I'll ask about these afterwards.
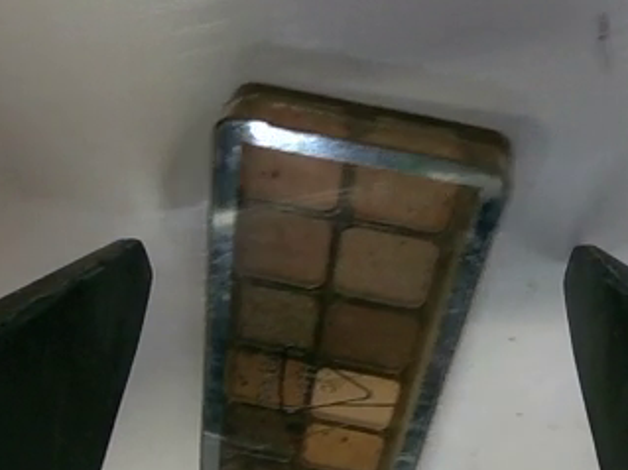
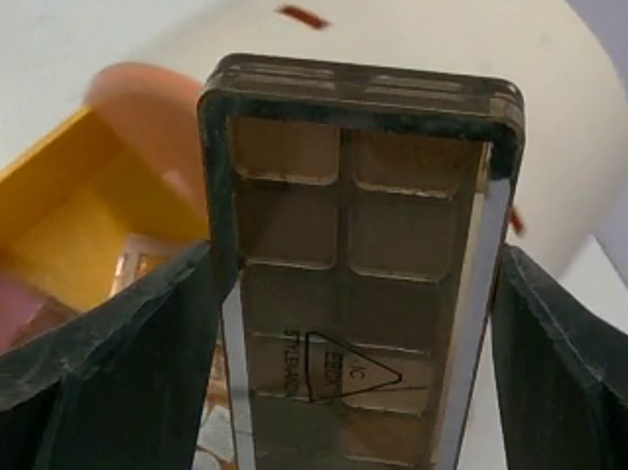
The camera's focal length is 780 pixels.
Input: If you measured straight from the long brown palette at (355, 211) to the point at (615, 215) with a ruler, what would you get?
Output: 51.0 cm
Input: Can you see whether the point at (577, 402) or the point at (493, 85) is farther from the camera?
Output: the point at (493, 85)
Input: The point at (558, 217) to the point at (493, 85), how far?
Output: 22.0 cm
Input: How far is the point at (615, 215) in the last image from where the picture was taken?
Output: 59.0 cm
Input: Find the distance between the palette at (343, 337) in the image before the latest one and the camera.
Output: 16.7 cm
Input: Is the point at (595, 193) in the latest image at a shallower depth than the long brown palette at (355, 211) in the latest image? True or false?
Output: false
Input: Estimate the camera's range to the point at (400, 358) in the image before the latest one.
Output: 16.8 cm
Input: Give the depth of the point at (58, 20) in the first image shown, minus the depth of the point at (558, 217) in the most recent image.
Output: -19.1 cm
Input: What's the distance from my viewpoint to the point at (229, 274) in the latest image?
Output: 14.8 cm
